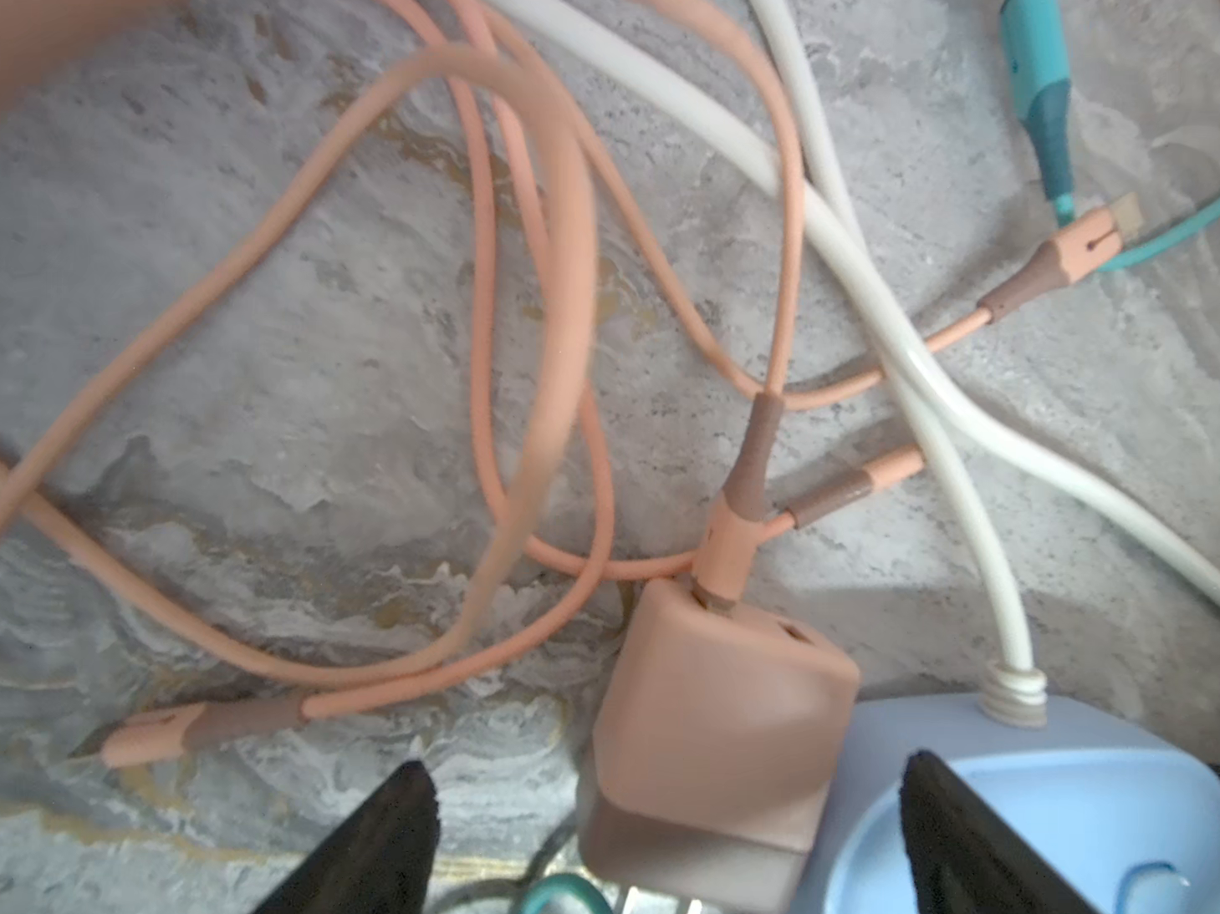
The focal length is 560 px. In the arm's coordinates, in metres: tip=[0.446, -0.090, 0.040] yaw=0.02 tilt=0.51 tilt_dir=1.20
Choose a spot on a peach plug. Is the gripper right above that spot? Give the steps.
Peach plug: pixel (715, 758)
Spot straight below the gripper: (662, 781)
Offset right in the image ~ 0.009 m
Offset up in the image ~ 0.003 m
Image right, in the arm's axes = (cos(yaw), sin(yaw)) = (cos(0.02), sin(0.02)) = (1.000, 0.020)
Image up, in the arm's axes = (-sin(yaw), cos(yaw)) = (-0.020, 1.000)
Move = offset right * image right + offset up * image up = 0.009 * (1.000, 0.020) + 0.003 * (-0.020, 1.000) = (0.009, 0.003) m
Goal = tip + move = (0.446, -0.090) + (0.009, 0.003) = (0.455, -0.087) m
Length of the move = sqrt(0.009**2 + 0.003**2) = 0.009 m
Lined up (within 0.02 m)? 0.009 < 0.02, so yes
